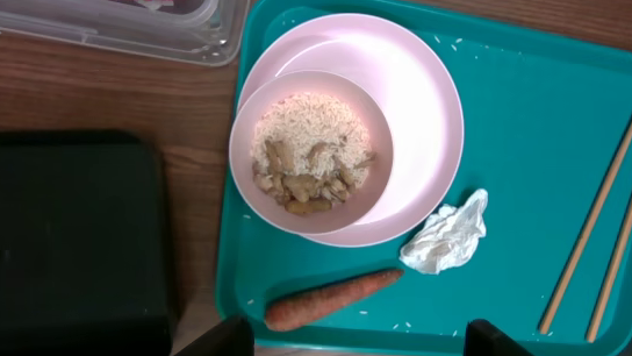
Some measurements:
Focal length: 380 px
**Question:** Splitting the photo down the middle, which half would be safe to throw away if the white tissue is needed, right or left?
**Answer:** Left.

**Question:** If this image were shown on a transparent display and viewed from its front, is the carrot to the right or left of the white tissue?
**Answer:** Left.

